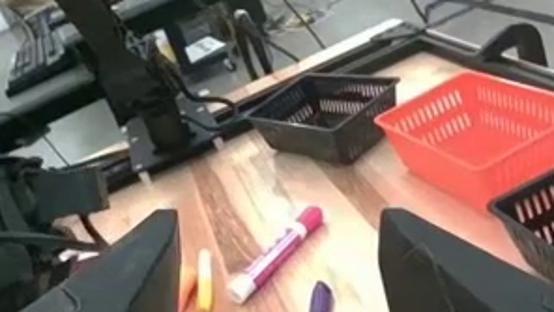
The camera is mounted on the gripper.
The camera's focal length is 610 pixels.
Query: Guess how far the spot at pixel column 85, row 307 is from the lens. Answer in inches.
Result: 2.7 in
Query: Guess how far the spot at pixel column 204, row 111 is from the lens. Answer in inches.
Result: 33.5 in
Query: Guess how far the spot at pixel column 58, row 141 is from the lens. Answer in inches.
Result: 46.7 in
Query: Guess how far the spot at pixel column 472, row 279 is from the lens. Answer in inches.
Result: 3.2 in
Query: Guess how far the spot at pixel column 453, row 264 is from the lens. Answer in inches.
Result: 3.3 in
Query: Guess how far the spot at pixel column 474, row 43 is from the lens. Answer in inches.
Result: 30.6 in
